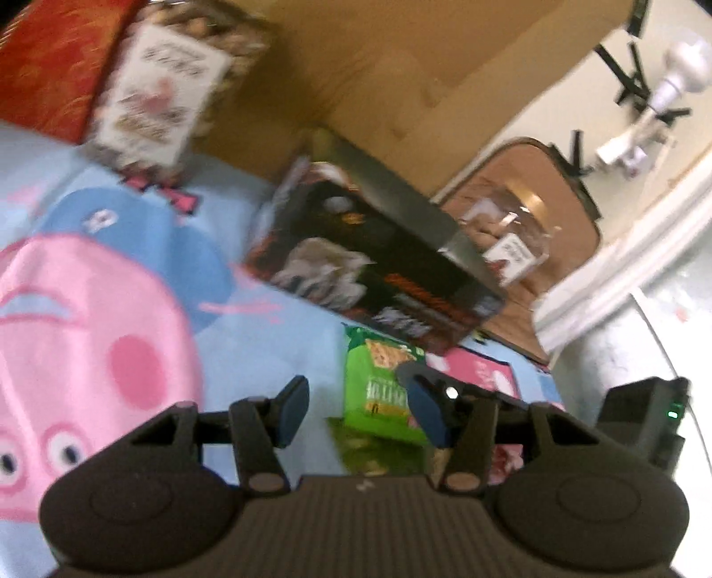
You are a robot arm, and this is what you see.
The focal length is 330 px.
pixel <519, 393> camera depth	37.3 centimeters
pixel <159, 182> camera depth	18.8 centimeters
measured depth of pixel <283, 264>	19.9 centimeters
